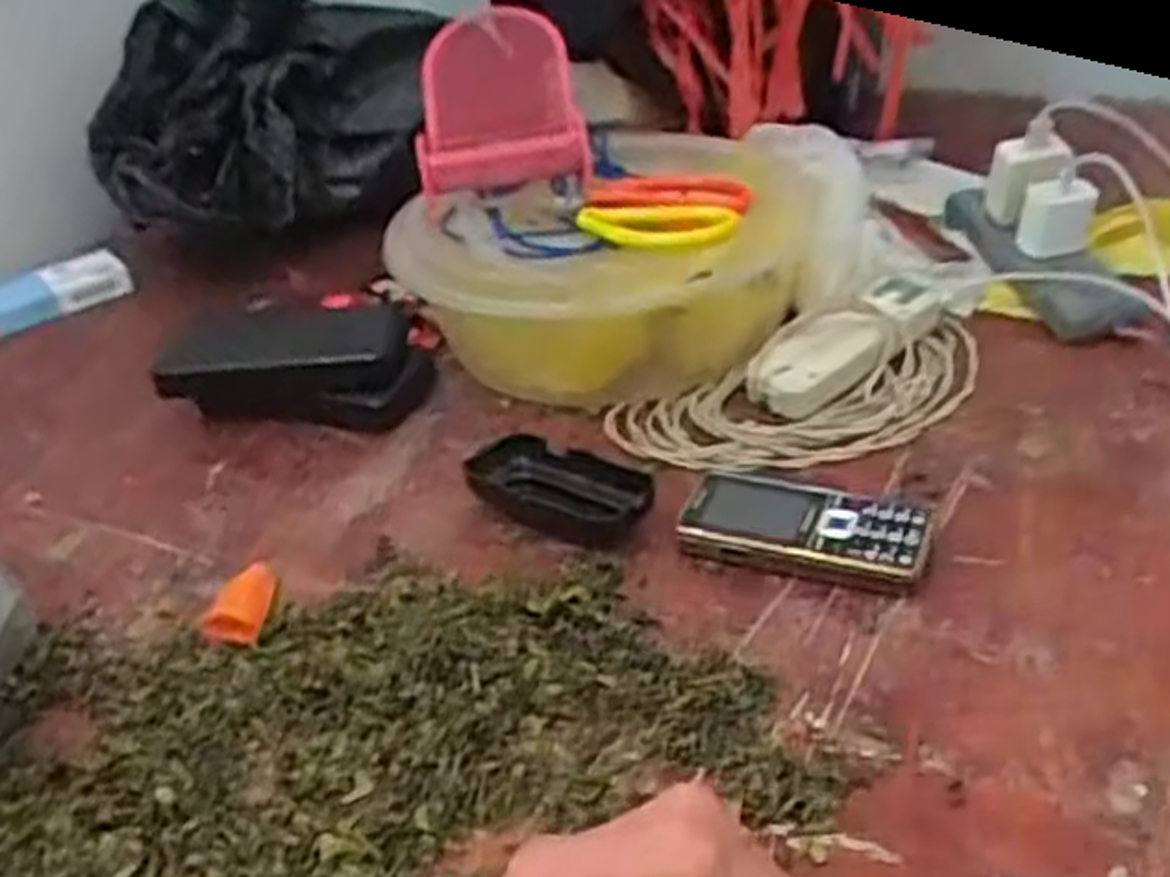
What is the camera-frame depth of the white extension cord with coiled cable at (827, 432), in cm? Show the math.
Opposite edges: (612, 444), (979, 355)
Physical span parallel to the image plane ≈ 22.6 cm
Span in the image = √((979 − 612)² + (444 − 355)²) = 378 px
Focal length ≈ 1210 px
Distance from the camera = focal length × physical span ÷ span in the image = 1210 × 22.6 ÷ 378 = 72.3 cm
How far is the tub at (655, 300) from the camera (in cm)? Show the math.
Opposite edges: (437, 328), (866, 185)
Physical span parallel to the image plane ≈ 30.5 cm
Span in the image = √((866 − 437)² + (328 − 185)²) = 452 px
Distance from the camera = focal length × physical span ÷ span in the image = 1210 × 30.5 ÷ 452 = 81.6 cm
